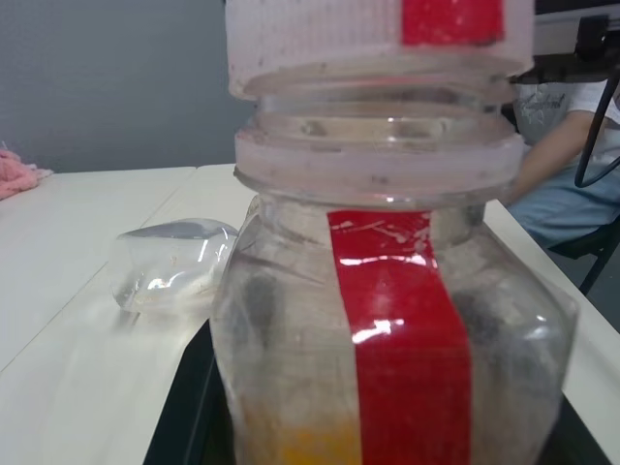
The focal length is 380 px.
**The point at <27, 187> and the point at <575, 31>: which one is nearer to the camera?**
point at <575, 31>

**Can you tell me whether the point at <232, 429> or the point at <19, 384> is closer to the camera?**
point at <232, 429>

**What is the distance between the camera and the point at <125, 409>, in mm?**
221

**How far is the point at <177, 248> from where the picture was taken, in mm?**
266

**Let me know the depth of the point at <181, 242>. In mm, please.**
267

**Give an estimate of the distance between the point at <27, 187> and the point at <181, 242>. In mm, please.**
524

